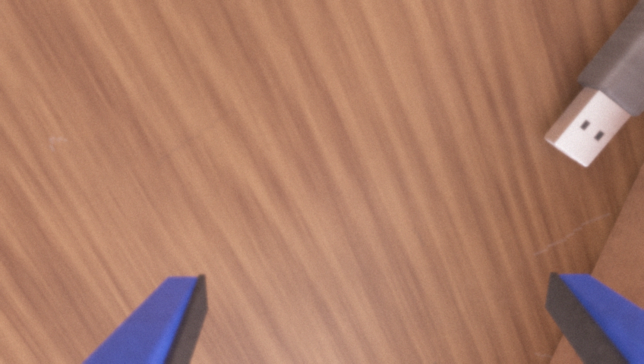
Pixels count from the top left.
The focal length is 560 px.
Query: Tell me the distance between the camera and the plug at (604,93). Measure in mm. Leave out the unit.
Result: 99
Query: Tell me the distance between the camera and the point at (342,219). Measure in mm. Leave out the unit.
Result: 114
Query: Tell me the distance between the camera and the point at (352,357). Measure in mm. Leave out the unit.
Result: 125
Query: Tell me the distance between the camera and the point at (81,313). Measure in mm. Leave out the unit.
Result: 119
Query: Tell me the distance between the camera and the point at (386,345). Measure in mm. Leave out the unit.
Result: 124
Query: Tell me the distance between the camera and the point at (443,221). Measure in mm. Leave out the unit.
Result: 115
